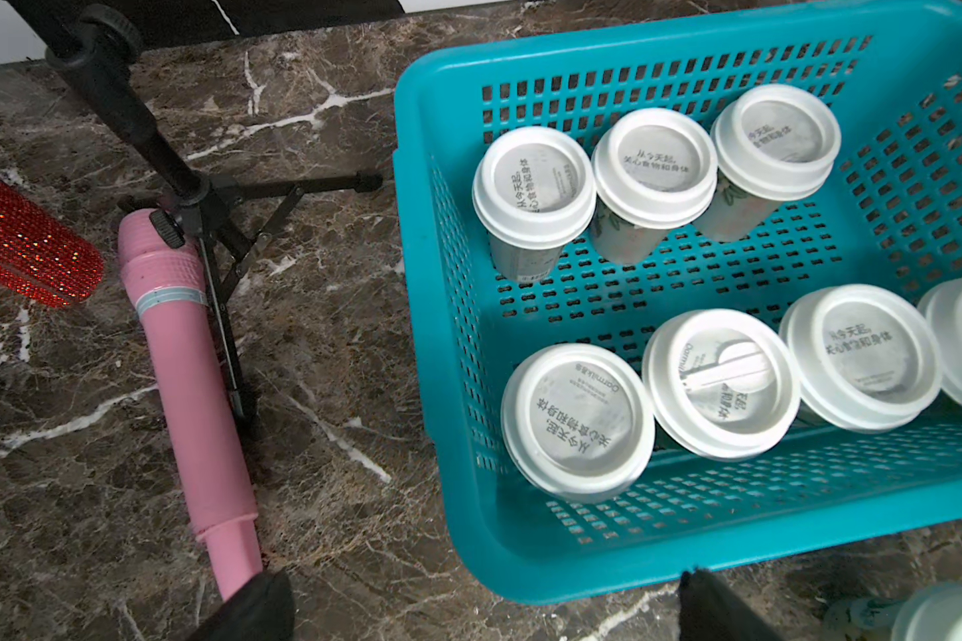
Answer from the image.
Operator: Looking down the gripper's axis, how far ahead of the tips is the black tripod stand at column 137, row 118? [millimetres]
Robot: 162 millimetres
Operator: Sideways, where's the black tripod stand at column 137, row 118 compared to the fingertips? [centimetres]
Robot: 15.8 centimetres to the left
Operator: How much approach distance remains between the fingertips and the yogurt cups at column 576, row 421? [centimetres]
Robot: 10.6 centimetres
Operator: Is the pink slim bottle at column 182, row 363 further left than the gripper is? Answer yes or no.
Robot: yes
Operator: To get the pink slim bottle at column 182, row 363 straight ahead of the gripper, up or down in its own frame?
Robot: down
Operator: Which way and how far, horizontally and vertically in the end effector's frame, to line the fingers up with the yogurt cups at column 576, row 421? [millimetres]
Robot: 43 millimetres to the right, 37 millimetres down
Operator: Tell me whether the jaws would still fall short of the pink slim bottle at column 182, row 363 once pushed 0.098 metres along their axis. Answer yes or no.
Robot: yes
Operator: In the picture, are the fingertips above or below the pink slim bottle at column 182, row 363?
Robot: below
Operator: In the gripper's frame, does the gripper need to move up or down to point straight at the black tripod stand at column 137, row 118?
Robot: up
